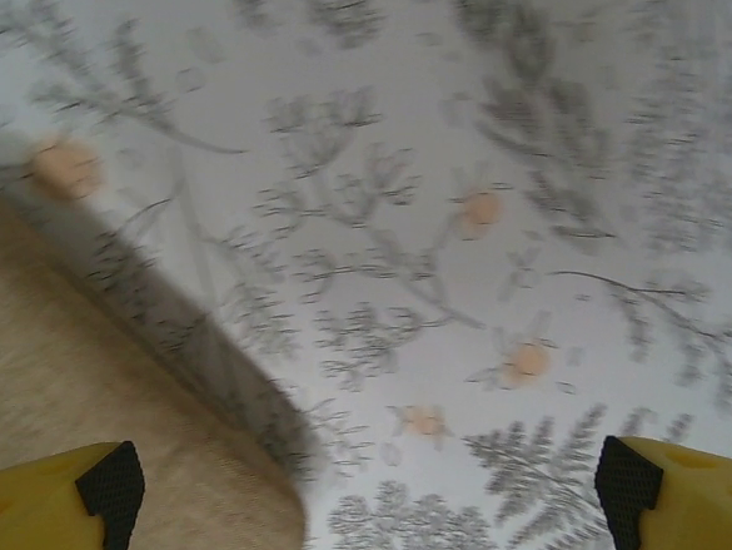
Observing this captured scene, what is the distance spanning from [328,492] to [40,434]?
0.096m

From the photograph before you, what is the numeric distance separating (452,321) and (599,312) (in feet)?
0.184

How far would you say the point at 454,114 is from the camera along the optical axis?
0.162 metres

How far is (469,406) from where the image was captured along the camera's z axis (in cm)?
17.7

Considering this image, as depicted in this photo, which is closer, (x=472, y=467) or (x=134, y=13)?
(x=134, y=13)

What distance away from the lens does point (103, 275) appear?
0.155m

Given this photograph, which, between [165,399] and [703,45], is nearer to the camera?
[165,399]

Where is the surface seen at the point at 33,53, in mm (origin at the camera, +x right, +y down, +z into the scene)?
(-99, -66, 143)

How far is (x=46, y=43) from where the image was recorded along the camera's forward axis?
143 mm

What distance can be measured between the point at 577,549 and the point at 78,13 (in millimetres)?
258

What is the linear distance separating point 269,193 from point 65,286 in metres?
0.065

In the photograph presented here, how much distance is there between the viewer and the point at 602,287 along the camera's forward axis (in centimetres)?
17.8

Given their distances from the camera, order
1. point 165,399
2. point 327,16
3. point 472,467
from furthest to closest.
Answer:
point 472,467, point 327,16, point 165,399

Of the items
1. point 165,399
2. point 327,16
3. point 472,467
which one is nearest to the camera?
point 165,399

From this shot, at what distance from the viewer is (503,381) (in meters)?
0.178

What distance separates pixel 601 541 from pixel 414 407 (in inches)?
3.91

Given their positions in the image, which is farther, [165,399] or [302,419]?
[302,419]

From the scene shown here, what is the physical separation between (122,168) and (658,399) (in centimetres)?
20.9

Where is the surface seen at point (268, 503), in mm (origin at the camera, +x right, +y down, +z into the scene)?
(-29, 67, 140)

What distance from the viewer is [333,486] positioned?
0.574ft

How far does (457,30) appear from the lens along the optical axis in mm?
158

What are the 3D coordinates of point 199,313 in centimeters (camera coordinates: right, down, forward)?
(-5.5, 1.3, 16.0)

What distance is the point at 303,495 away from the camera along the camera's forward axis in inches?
6.85
